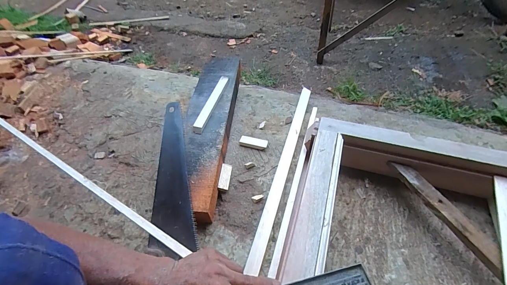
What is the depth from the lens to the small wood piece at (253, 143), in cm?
68.7
